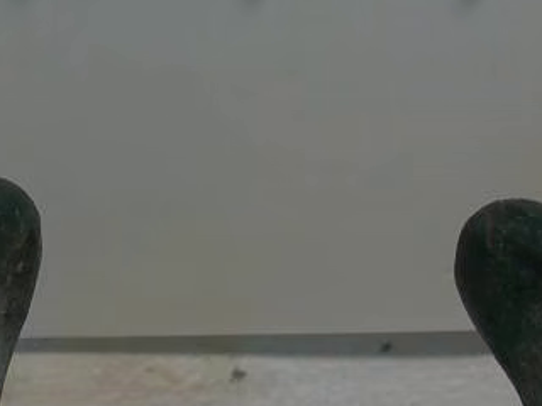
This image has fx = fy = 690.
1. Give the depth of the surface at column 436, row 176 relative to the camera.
20.7cm
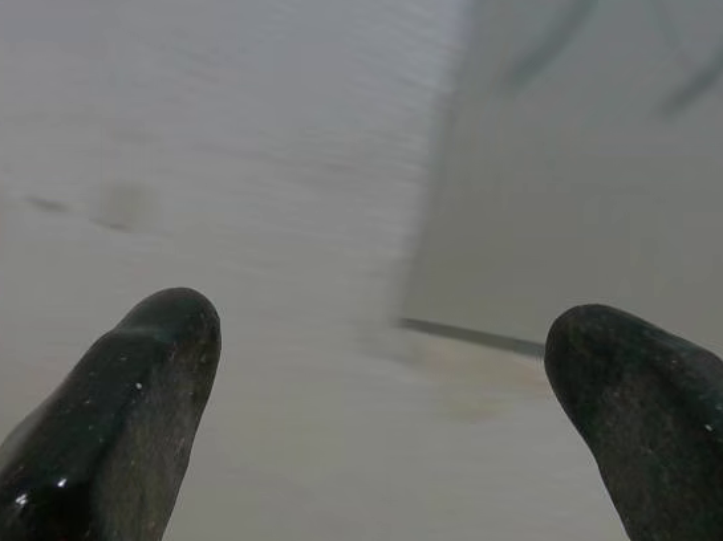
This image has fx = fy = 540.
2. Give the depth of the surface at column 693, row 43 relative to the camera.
22.2cm
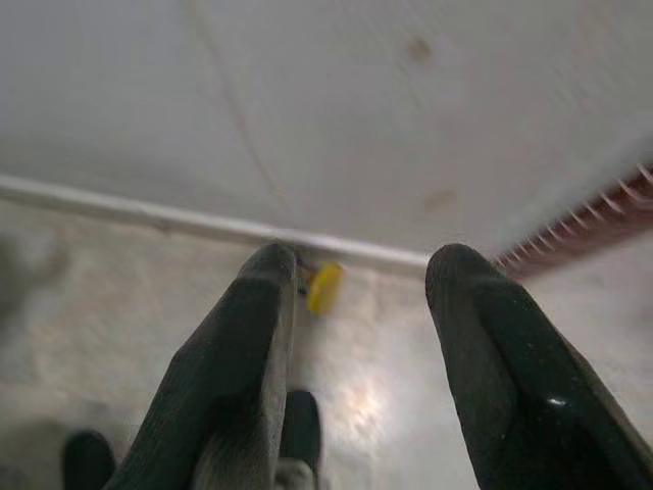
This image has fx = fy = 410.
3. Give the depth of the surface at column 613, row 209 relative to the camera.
27.6cm
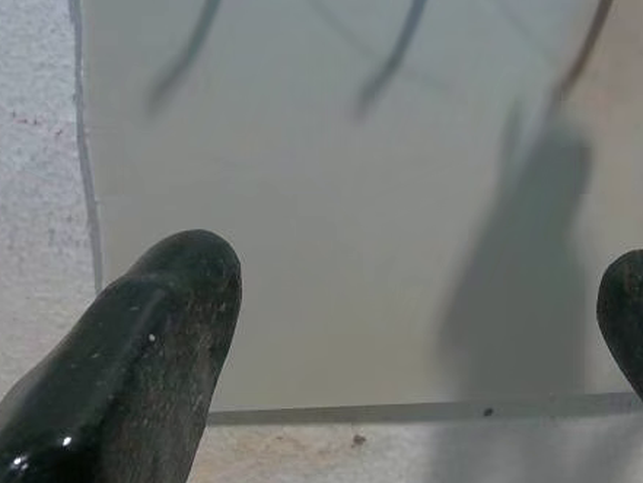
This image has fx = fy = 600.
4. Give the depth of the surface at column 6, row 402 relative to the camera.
6.4cm
